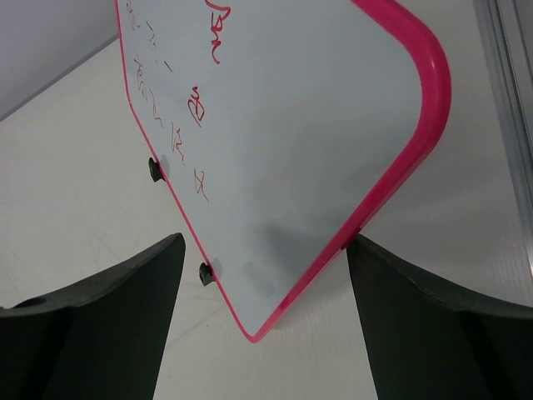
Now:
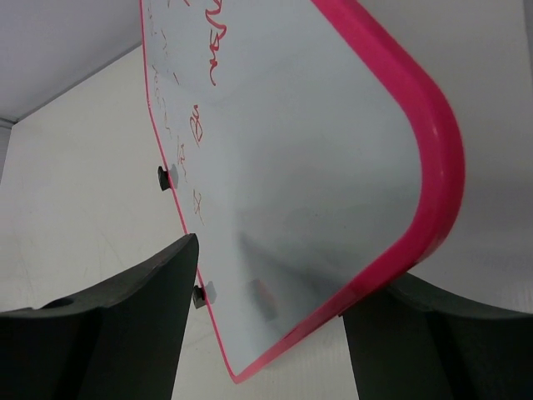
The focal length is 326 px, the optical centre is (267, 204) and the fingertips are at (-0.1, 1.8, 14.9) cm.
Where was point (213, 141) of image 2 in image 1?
[217, 118]
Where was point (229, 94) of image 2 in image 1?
[234, 70]
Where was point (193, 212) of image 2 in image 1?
[195, 193]
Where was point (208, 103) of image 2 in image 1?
[210, 82]
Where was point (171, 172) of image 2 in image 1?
[162, 163]
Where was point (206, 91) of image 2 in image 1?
[207, 71]
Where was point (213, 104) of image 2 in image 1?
[216, 82]
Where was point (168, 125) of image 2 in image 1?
[158, 115]
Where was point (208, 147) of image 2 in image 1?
[211, 125]
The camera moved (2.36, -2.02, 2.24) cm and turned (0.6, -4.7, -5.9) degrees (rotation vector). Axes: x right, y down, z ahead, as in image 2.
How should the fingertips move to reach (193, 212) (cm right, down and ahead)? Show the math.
Same point in image 1: (195, 193)
Lens distortion: small
With the camera's turn undone = (195, 193) rotated by (-0.6, 4.7, 5.9) degrees = (224, 191)
Shift in x = 224 - 193 = 31 px
Pixels from centre = 224 - 267 = -43 px
Depth = (focal length * move right - pixels from centre * move ahead) / shift = (326 * 2.36 - (-43) * 2.24) / 31 = (769.36 - (-96.32)) / 31 = 865.68 / 31 = 27.9 cm
Right of the camera = (x - centre x) * depth / focal length = (193 - 267) * 27.9 / 326 = -6.3 cm
Down from the camera = (y - centre y) * depth / focal length = (212 - 204) * 27.9 / 326 = 0.7 cm
Offset = (right, down, depth) - fingertips = (-6.3, 0.7, 27.9) - (-0.1, 1.8, 14.9) = (-6.2, -1.1, 13.0) cm
Between the fingers? no
